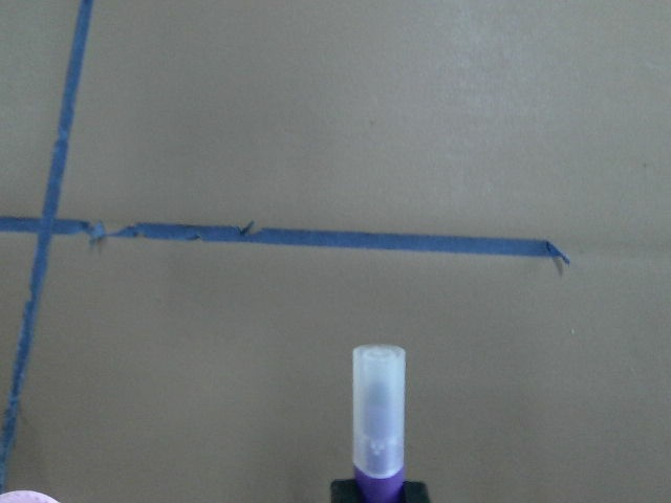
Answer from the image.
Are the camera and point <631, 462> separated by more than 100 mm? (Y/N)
Y
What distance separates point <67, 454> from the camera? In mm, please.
About 276 mm from the camera.
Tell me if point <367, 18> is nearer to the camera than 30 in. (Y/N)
Y
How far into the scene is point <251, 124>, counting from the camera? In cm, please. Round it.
That's 31 cm.
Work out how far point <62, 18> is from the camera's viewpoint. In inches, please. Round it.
It's roughly 13 in from the lens.
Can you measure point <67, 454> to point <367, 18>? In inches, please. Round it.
Somewhere around 13 in.
